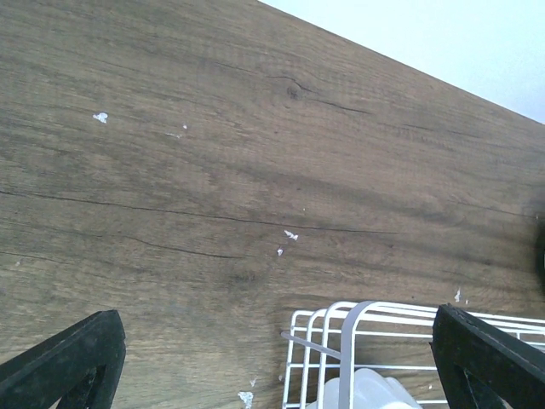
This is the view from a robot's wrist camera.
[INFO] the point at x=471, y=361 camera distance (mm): 76
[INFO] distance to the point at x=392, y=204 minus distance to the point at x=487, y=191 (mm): -84
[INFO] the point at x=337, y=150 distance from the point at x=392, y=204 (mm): 89
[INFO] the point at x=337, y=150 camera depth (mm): 352
